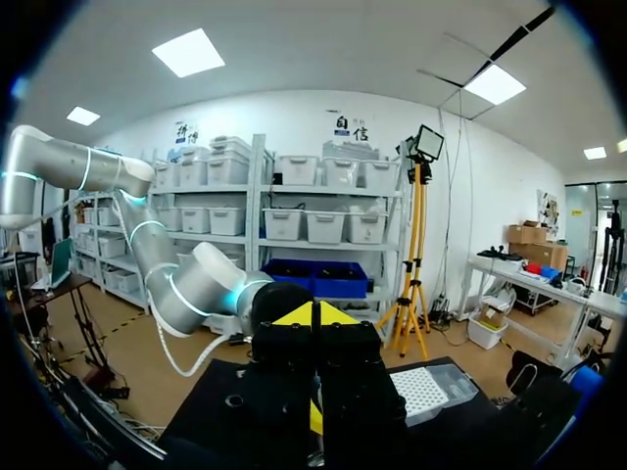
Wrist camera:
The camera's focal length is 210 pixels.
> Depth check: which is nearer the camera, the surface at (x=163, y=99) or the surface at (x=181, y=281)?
the surface at (x=181, y=281)
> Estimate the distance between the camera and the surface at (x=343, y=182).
approx. 1.56 m
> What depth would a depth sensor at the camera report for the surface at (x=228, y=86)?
approx. 1.82 m
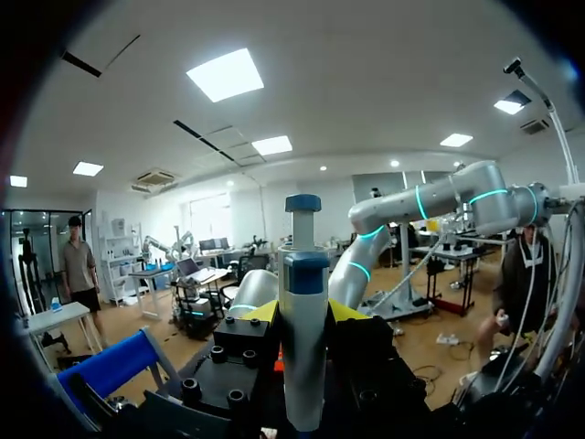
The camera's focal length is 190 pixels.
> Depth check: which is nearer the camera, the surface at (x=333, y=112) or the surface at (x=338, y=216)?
the surface at (x=333, y=112)
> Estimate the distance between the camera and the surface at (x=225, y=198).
approx. 5.51 m
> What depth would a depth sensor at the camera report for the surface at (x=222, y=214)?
approx. 5.52 m
